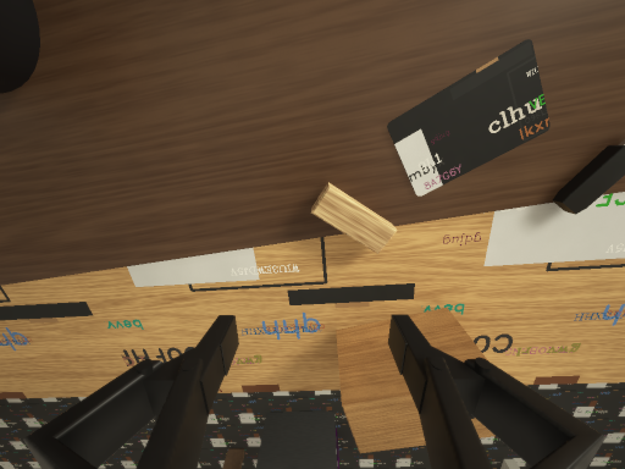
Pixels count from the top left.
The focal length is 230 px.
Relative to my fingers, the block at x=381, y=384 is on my right.
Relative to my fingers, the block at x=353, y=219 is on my right.
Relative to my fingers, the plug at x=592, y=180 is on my right.
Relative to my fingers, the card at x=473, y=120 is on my right.
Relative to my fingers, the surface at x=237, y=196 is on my left.
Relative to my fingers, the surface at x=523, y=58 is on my right.
